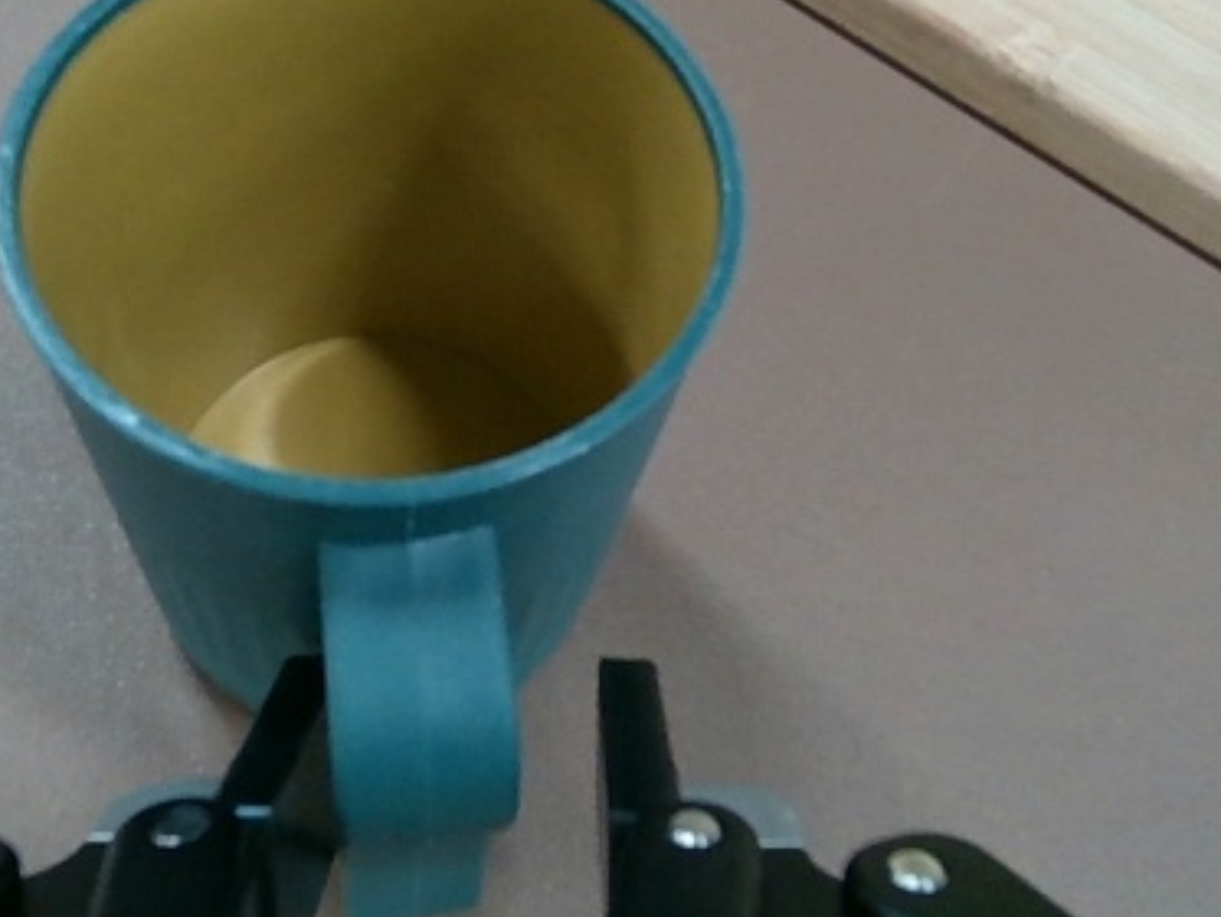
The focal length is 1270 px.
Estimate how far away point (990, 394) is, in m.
0.250
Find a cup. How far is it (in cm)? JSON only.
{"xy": [364, 194], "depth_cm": 19.7}
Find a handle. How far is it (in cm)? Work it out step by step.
Pixel: (423, 741)
Opposite edges: (332, 734), (515, 718)
Span in pixels = √((515 - 332)² + (734 - 718)²) = 184 px
Physical span ≈ 1.7 cm
Distance = focal length · physical span / span in pixels = 1270 · 1.7 / 184 = 11.7 cm
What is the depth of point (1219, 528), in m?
0.238
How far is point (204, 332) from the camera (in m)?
0.201
